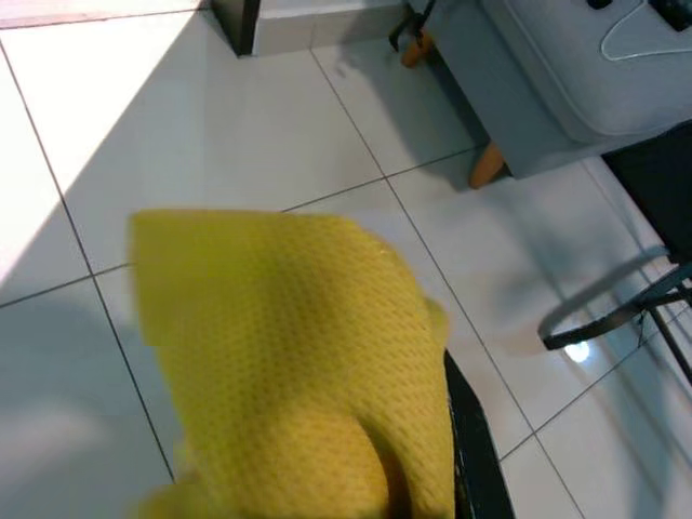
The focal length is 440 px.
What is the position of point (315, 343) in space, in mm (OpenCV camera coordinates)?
(-5, 12, 59)

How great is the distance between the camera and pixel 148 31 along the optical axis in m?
0.869

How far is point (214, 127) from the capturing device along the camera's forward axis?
836 mm

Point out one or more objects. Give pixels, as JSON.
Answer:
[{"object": "yellow mesh cloth", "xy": [292, 358]}]

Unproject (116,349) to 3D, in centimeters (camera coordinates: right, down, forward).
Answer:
(-34.5, 14.0, 65.0)

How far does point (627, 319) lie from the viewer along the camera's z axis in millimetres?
807

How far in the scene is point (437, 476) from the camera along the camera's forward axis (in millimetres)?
62

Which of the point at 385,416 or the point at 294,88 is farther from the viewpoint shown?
the point at 294,88

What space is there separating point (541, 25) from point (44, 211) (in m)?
0.820

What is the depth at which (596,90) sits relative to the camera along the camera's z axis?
633 mm

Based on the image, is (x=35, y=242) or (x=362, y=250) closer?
(x=362, y=250)

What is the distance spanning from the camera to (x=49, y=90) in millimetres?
767

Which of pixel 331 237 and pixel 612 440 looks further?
pixel 612 440

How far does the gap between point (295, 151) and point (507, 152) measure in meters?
0.402

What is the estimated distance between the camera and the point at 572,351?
0.905m

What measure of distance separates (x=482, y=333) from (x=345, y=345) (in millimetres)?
844

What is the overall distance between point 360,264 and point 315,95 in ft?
3.067

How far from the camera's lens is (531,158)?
78.0 cm
